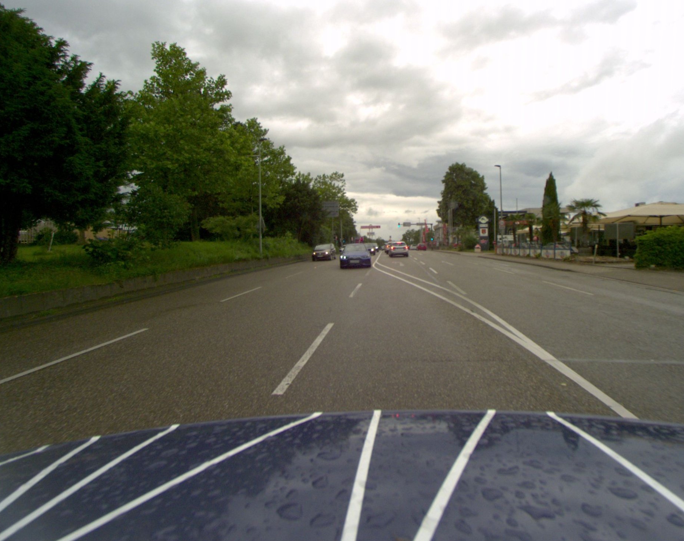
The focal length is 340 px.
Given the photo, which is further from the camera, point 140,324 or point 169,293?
point 169,293

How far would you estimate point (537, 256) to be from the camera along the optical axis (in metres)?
23.6

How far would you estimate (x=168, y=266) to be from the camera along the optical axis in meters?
15.0

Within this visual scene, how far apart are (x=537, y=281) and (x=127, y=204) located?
677 inches

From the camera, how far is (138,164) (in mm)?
14436

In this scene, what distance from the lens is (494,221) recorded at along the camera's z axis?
43.5 meters

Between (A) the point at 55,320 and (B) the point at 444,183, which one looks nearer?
(A) the point at 55,320

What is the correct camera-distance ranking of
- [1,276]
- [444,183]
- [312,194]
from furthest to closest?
1. [444,183]
2. [312,194]
3. [1,276]

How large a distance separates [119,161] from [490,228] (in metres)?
42.5

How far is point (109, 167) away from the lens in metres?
11.4

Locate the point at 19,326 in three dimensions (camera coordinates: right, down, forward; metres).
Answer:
(-7.19, 1.21, 8.65)

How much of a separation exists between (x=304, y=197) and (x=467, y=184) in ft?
135

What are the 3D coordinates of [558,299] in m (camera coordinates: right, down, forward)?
(6.12, 0.83, 8.95)

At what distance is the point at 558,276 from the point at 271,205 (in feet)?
79.0

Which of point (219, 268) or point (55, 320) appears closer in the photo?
point (55, 320)

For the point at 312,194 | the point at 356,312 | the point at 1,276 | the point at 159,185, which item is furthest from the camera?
the point at 312,194

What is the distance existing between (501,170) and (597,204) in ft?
40.6

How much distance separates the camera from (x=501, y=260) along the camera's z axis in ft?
83.5

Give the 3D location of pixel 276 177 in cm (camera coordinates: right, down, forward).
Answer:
(-499, -737, 2688)

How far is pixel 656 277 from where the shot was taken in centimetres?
1240

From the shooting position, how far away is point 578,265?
1809 centimetres

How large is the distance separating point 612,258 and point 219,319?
23.3 meters

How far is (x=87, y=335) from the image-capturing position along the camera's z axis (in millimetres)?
7739
